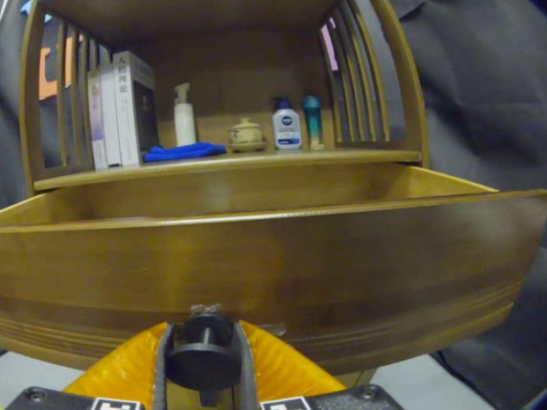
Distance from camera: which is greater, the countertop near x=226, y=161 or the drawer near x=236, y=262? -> The more distant is the countertop.
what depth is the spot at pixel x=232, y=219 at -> 126 mm, roughly.
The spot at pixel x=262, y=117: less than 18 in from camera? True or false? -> False.
